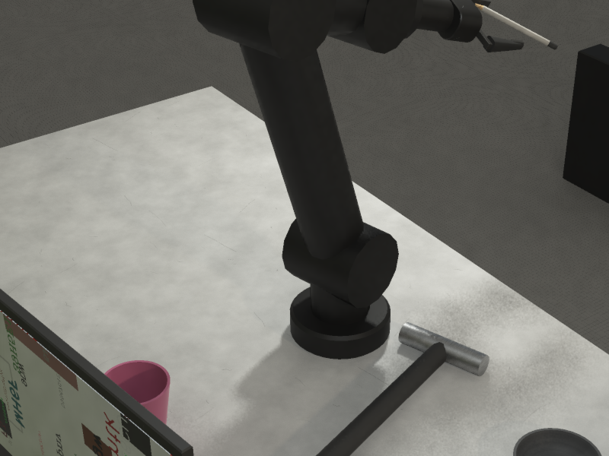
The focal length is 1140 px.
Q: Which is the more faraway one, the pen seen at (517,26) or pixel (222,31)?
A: The pen seen at (517,26).
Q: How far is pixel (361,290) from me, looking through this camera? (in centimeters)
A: 133cm.
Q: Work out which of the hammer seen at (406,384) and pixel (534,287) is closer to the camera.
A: The hammer seen at (406,384).
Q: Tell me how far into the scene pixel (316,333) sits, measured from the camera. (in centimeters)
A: 136cm.
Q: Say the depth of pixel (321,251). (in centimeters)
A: 131cm.
